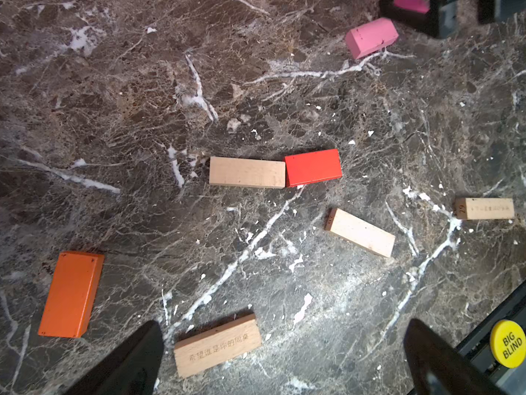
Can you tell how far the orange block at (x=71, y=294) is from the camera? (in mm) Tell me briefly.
The orange block at (x=71, y=294) is at a depth of 202 mm.

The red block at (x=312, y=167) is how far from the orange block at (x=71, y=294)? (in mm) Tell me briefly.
distance from the orange block at (x=71, y=294) to the red block at (x=312, y=167) is roughly 236 mm

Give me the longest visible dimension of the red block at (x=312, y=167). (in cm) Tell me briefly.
The actual length of the red block at (x=312, y=167) is close to 6.1 cm.

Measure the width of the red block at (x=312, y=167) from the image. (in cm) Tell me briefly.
The physical width of the red block at (x=312, y=167) comes out to 3.1 cm.

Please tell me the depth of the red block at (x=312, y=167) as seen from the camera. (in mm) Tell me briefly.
The red block at (x=312, y=167) has a depth from the camera of 262 mm.

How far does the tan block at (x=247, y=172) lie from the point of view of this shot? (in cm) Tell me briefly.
In this image, the depth of the tan block at (x=247, y=172) is roughly 24.7 cm.

